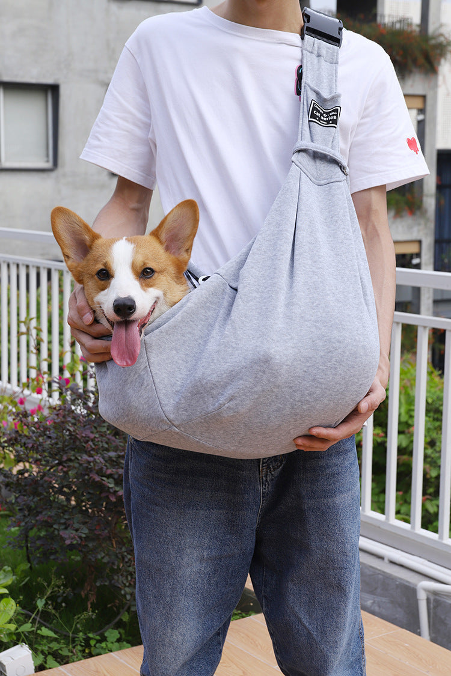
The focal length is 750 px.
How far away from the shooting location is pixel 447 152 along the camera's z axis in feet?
56.7

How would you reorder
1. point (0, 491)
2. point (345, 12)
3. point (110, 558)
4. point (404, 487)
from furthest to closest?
point (345, 12)
point (404, 487)
point (0, 491)
point (110, 558)

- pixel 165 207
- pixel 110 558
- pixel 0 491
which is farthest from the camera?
pixel 0 491

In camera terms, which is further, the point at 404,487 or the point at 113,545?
the point at 404,487

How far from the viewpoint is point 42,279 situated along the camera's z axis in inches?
181

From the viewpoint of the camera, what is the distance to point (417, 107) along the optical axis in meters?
15.5

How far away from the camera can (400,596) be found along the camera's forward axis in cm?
307

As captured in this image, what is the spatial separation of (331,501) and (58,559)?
5.50ft

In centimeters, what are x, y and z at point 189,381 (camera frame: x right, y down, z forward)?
(-6, 7, 120)

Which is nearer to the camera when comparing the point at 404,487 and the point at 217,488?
the point at 217,488

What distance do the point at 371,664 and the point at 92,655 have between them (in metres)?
1.01

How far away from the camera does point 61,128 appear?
41.0 ft

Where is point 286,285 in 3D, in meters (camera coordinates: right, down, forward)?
(0.10, -0.08, 1.20)

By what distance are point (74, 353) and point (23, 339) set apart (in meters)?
1.08

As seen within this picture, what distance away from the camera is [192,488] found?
4.42ft

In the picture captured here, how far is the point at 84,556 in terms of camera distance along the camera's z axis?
2736mm

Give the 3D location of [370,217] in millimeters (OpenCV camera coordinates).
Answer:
(285, -237, 1468)

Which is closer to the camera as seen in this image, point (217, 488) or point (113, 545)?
point (217, 488)

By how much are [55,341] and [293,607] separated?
126 inches

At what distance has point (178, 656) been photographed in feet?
4.54

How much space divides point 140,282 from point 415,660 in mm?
1864

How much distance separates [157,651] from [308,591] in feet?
0.99

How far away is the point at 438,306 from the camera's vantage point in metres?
17.6
